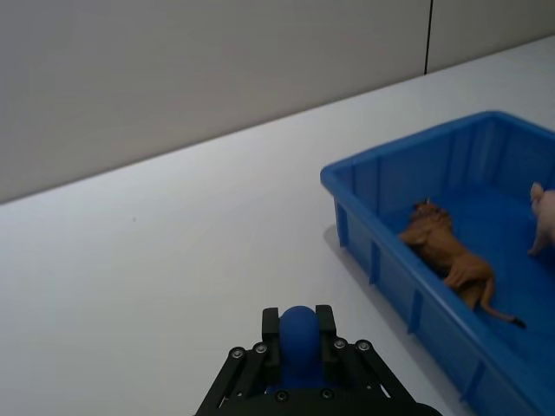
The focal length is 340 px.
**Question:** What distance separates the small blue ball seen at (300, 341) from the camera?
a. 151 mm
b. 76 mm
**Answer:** a. 151 mm

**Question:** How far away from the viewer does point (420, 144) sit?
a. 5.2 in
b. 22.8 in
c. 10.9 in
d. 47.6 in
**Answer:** c. 10.9 in

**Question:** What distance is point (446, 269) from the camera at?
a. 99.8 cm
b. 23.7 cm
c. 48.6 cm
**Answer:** b. 23.7 cm

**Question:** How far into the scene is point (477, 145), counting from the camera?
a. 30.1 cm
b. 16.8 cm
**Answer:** a. 30.1 cm

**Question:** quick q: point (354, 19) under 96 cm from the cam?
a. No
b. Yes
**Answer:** b. Yes

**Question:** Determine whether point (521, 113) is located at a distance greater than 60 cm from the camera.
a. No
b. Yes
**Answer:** a. No

